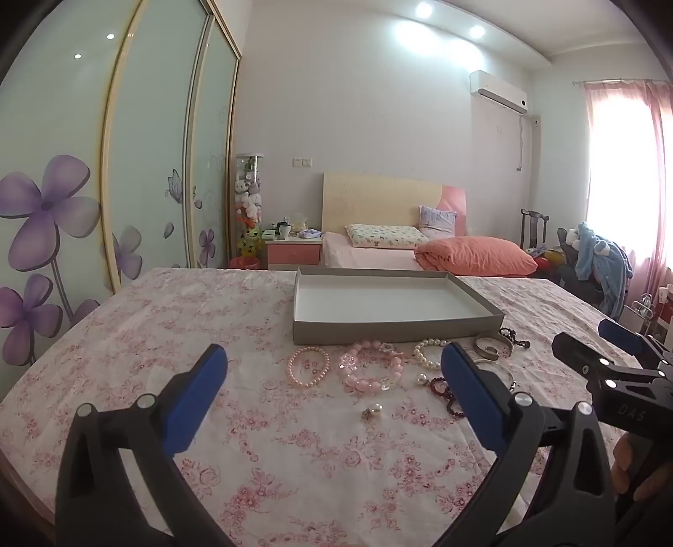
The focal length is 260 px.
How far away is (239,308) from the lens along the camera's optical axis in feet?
1.286

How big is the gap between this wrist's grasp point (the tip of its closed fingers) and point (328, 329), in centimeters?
18.2

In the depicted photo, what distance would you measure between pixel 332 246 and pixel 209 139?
1261mm

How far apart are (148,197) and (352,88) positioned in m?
2.015

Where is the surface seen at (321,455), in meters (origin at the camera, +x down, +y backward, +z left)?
(0.145, -0.170, 0.011)

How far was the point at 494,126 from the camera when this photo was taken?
86.04 inches

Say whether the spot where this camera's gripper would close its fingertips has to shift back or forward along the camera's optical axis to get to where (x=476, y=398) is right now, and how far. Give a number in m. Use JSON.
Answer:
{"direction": "back", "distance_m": 0.056}

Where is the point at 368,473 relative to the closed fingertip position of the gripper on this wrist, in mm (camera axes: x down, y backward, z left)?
(118, -24, -26)

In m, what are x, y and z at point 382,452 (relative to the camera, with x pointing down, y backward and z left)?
(0.146, -0.175, -0.039)

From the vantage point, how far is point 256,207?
208.6 cm

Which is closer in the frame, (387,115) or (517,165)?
(387,115)

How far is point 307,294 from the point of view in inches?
17.87

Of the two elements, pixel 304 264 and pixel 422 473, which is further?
pixel 304 264

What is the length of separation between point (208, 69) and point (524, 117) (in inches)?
135.86

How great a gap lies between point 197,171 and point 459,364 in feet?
5.920

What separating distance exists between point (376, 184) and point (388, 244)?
65.9cm

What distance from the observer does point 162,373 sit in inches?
8.97

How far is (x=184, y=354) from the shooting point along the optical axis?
0.878ft

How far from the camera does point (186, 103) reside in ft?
3.611

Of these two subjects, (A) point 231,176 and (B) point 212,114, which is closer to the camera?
(B) point 212,114

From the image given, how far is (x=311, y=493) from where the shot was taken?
135 mm

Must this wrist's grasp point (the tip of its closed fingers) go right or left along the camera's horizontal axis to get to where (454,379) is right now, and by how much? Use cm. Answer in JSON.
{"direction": "right", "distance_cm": 5.1}

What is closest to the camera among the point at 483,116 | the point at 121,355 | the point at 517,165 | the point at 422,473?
the point at 422,473

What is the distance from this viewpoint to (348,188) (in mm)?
2235

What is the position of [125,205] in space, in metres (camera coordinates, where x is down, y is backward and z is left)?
(-0.283, -0.773, 0.864)

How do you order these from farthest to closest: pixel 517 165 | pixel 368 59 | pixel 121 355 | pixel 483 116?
1. pixel 517 165
2. pixel 483 116
3. pixel 368 59
4. pixel 121 355

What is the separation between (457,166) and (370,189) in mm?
1010
